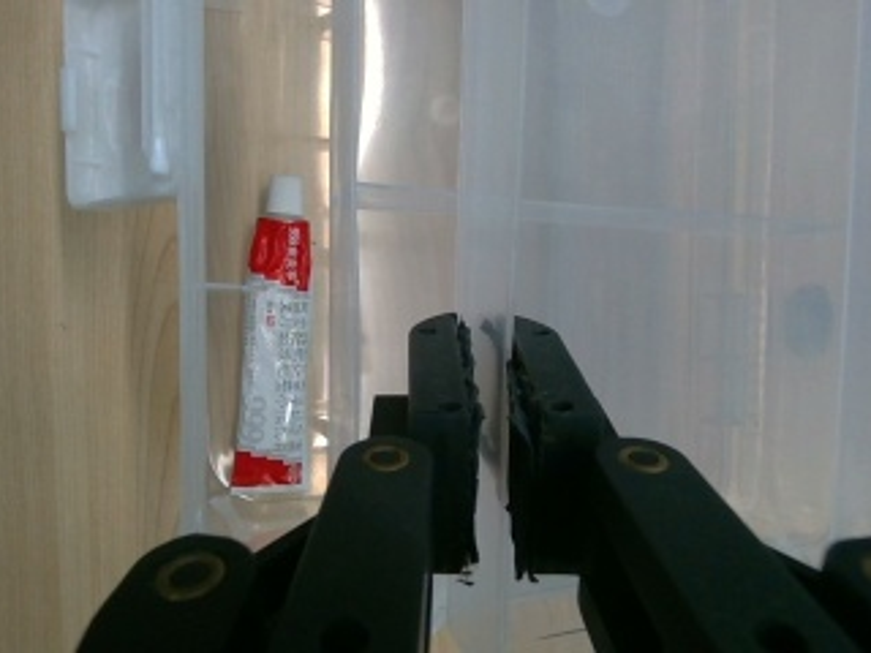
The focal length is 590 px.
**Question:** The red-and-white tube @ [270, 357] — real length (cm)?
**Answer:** Best guess, 12.9 centimetres.

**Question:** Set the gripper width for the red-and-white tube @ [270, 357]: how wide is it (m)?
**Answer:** About 0.026 metres across.

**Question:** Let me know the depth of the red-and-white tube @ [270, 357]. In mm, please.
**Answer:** About 241 millimetres from the camera.

